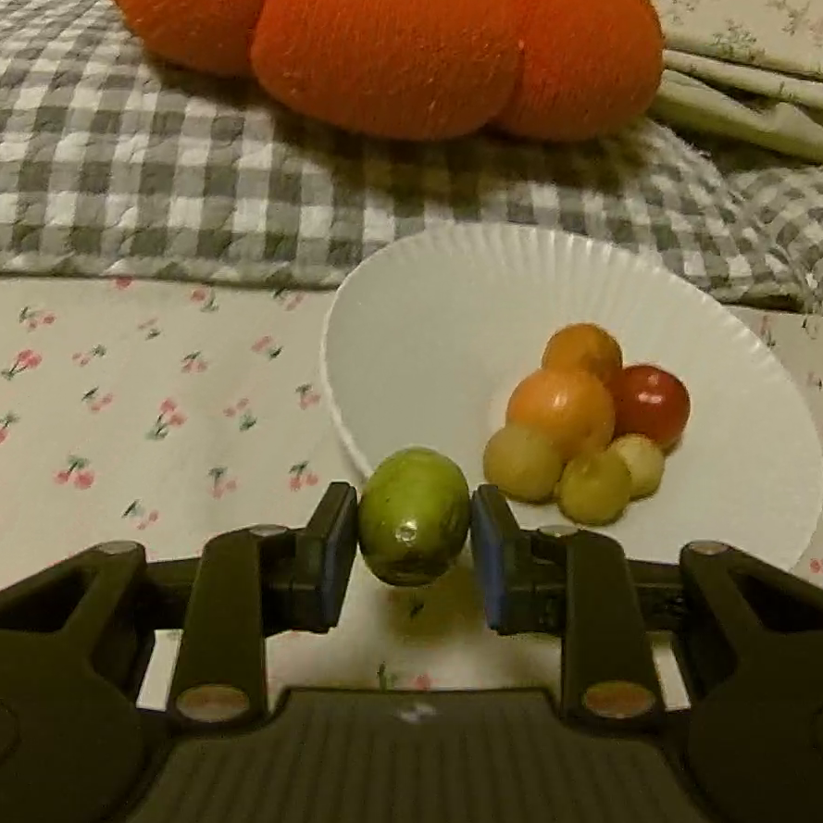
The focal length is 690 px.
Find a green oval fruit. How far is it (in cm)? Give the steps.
Position in the image: (416, 494)
Edges: (413, 448), (413, 585)
Size in the image = 585 − 448 = 137 px
Physical size ≈ 3.1 cm
Depth = focal length × physical size ÷ size in the image = 690 × 3.1 ÷ 137 = 15.6 cm
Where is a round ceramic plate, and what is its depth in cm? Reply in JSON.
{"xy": [442, 319], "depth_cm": 30.2}
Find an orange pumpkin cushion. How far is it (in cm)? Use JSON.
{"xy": [390, 27], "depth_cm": 28.7}
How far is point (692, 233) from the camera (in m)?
0.39
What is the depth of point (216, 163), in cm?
31.6
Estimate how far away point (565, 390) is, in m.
0.25
